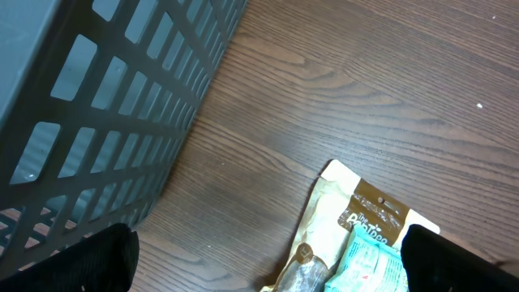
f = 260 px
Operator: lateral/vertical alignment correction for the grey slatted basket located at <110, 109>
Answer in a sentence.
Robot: In the wrist camera view, aligning the jaws with the grey slatted basket located at <110, 109> takes a move of 8.2 centimetres to the left and 2.8 centimetres up.
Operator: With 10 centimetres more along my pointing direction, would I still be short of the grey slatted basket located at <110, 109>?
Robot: No
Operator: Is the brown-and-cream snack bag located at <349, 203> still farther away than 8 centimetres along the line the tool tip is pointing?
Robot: Yes
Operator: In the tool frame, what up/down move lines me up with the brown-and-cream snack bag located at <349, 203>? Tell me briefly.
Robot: You'd move 12.3 centimetres down.
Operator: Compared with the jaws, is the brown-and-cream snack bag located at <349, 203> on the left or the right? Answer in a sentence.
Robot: With respect to the fingers, the brown-and-cream snack bag located at <349, 203> is located on the right.
